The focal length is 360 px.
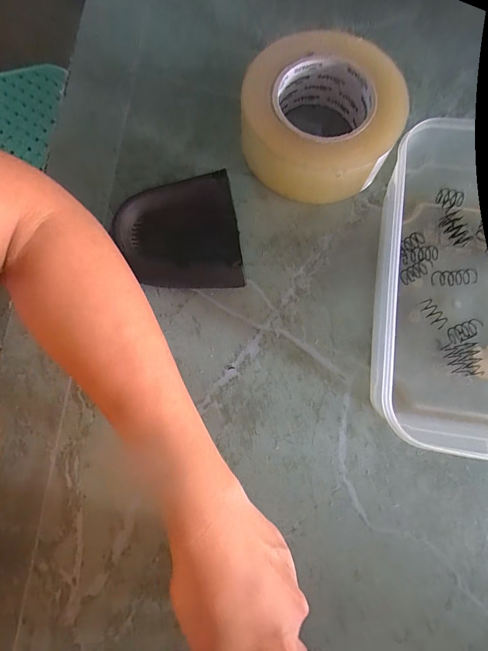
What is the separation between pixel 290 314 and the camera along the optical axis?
313 mm

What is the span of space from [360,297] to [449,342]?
0.262 ft

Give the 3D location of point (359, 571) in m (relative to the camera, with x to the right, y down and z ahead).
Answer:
(0.086, 0.184, 0.272)

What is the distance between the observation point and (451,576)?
27.1 centimetres

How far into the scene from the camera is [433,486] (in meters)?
0.284

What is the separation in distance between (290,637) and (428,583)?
0.141 m

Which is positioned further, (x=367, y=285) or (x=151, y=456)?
(x=367, y=285)

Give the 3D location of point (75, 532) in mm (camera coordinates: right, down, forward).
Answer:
(-129, 158, 278)

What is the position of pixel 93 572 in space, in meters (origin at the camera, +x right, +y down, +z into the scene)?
(-0.113, 0.185, 0.272)

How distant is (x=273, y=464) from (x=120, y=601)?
149 millimetres

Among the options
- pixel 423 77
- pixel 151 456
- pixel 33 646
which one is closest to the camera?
pixel 151 456

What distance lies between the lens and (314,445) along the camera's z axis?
0.290m

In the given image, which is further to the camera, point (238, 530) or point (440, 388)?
point (440, 388)

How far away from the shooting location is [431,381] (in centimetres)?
29.6

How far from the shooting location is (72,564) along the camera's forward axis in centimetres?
27.3

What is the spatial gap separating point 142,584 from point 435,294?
0.326m

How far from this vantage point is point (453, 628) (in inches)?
10.39

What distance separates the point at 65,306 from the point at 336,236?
23.6 cm

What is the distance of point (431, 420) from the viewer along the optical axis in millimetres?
290

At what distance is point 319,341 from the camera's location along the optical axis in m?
0.307

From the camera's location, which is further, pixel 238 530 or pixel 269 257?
pixel 269 257

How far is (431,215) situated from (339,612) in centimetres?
33.1

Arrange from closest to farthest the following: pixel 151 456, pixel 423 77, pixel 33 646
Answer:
pixel 151 456 < pixel 33 646 < pixel 423 77
